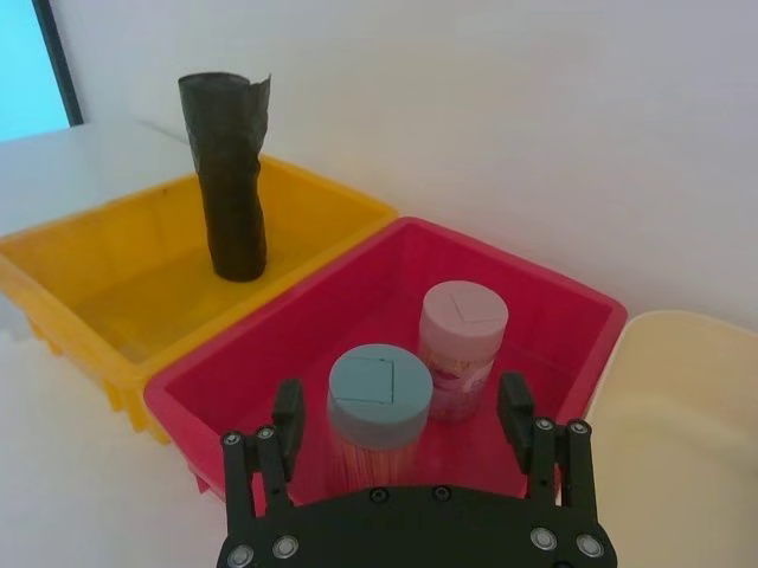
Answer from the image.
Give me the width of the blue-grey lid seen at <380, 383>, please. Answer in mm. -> 46 millimeters
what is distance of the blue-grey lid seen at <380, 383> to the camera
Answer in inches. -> 9 inches
